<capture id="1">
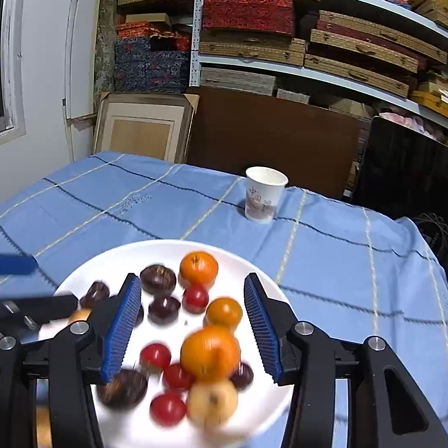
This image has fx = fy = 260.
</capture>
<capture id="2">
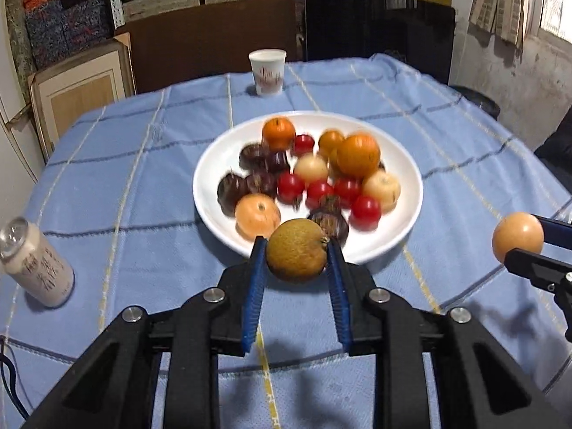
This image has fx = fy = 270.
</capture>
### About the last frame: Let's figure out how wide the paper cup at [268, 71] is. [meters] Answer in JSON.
{"estimate_m": 0.061}

